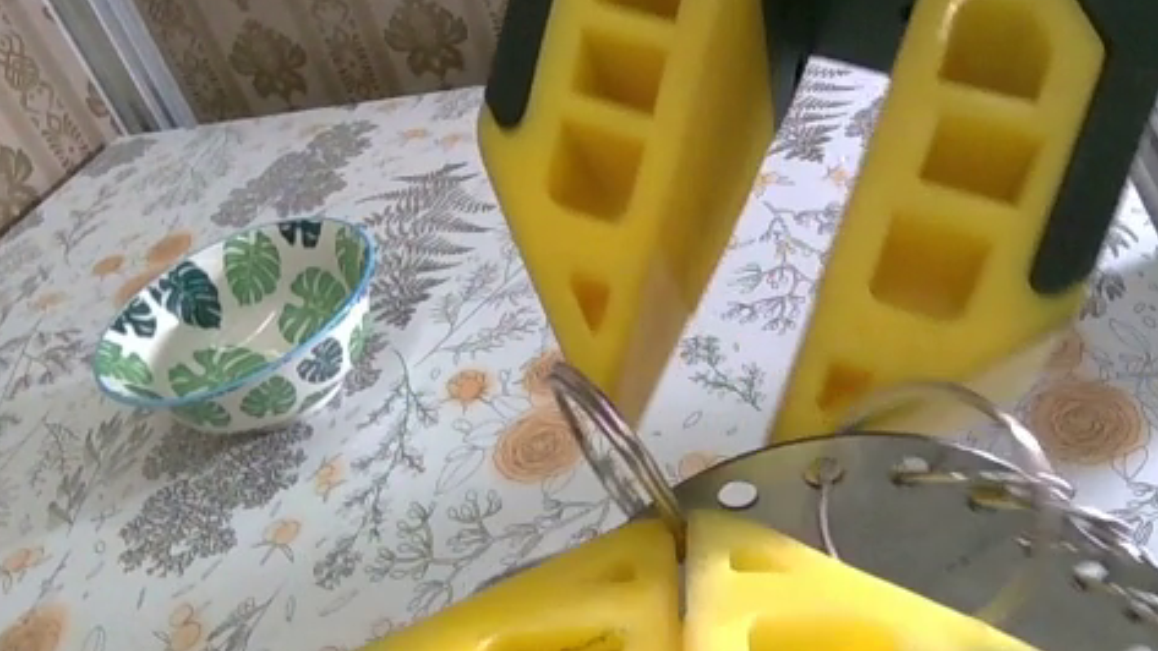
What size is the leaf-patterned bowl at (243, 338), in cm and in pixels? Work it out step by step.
True size ≈ 11.7 cm
Edges: (93, 357), (366, 309)
Size in the image = sqrt((366 - 93)^2 + (357 - 309)^2) = 277 px
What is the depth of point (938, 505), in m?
0.09
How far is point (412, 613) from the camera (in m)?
0.33
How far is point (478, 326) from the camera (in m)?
0.45
